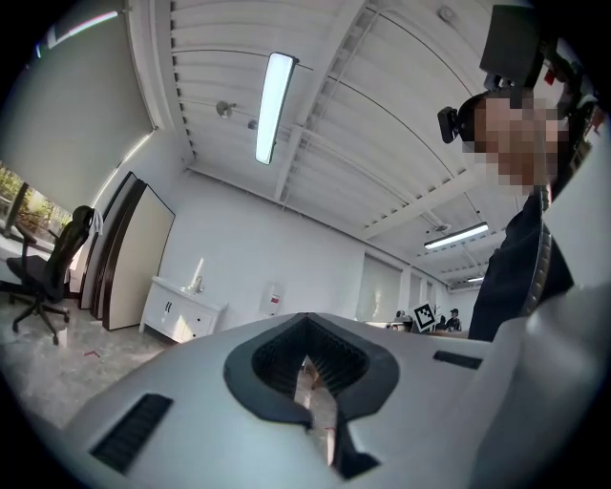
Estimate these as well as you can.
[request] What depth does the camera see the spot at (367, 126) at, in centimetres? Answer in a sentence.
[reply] The estimated depth of the spot at (367, 126) from the camera is 123.7 cm.
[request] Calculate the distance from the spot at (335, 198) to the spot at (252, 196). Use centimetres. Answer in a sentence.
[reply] The straight-line distance between the spot at (335, 198) and the spot at (252, 196) is 161.0 cm.
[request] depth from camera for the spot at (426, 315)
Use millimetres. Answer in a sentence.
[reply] From where the picture was taken, the spot at (426, 315) is about 281 mm away.
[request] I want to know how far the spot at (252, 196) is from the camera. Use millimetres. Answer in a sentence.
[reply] The spot at (252, 196) is at a depth of 2699 mm.
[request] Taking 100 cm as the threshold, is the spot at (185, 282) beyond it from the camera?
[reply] Yes
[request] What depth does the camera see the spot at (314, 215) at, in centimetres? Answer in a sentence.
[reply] The distance from the camera to the spot at (314, 215) is 281.6 cm.
